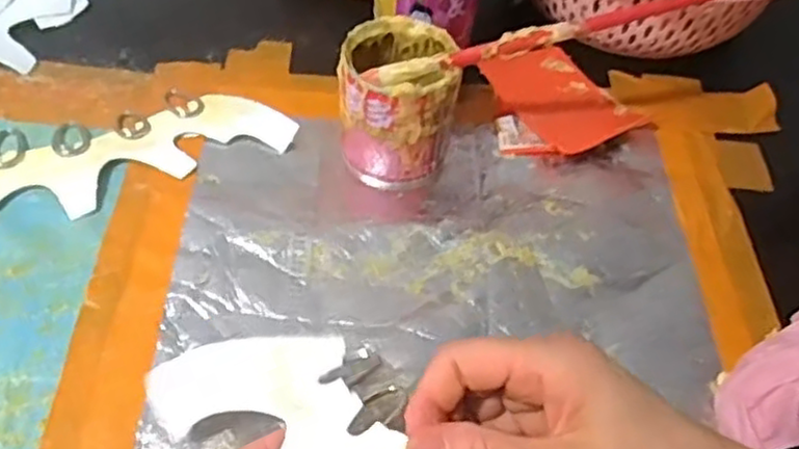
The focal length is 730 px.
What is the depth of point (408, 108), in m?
0.389
